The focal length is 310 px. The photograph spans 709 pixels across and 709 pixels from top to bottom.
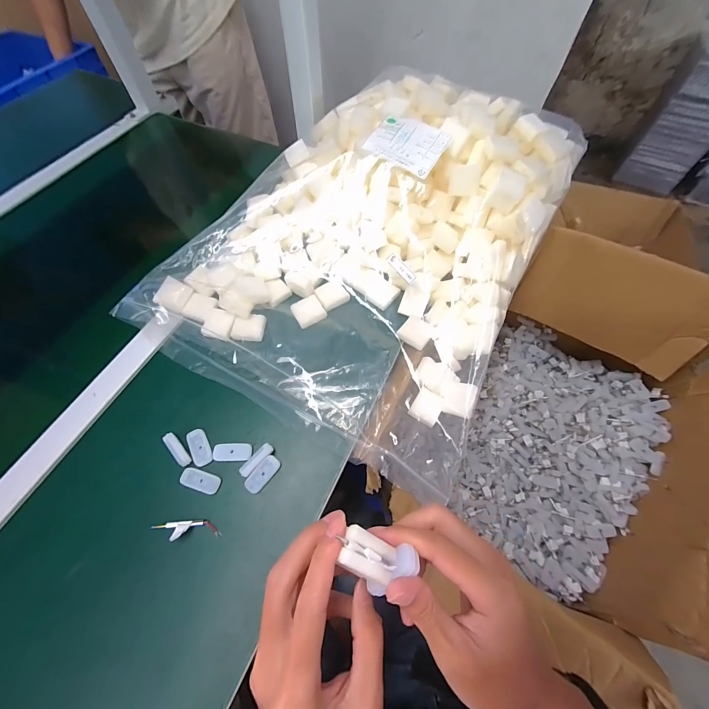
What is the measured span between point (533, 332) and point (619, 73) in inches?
68.68

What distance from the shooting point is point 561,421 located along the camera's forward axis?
641 mm

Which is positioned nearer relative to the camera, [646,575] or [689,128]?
[646,575]

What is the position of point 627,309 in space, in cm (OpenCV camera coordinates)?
(47.6, -7.9, 54.6)

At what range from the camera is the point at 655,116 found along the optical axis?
1507 millimetres

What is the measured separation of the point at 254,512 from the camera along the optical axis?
342 mm

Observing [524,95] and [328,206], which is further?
[524,95]

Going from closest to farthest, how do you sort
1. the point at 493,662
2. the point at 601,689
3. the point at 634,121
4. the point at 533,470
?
the point at 493,662 < the point at 601,689 < the point at 533,470 < the point at 634,121

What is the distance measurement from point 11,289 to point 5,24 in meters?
1.108

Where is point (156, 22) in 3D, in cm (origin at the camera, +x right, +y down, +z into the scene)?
(-53.6, -89.6, 84.2)

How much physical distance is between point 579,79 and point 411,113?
1.980 metres

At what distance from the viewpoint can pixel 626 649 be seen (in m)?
0.394

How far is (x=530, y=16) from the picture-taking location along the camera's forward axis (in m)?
0.746

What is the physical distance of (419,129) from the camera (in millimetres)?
427

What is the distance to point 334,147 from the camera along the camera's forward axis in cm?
47.1

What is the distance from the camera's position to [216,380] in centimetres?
41.6

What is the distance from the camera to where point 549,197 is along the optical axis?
1.493ft

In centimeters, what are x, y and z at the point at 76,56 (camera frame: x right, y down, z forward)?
(-91.3, -97.6, 102.2)

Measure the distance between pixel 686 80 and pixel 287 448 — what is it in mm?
2189

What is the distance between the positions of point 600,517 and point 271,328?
26.04 inches

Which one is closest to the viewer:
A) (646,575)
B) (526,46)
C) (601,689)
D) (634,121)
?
(601,689)

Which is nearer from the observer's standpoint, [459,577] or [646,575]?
[459,577]

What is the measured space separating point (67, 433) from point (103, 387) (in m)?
0.064
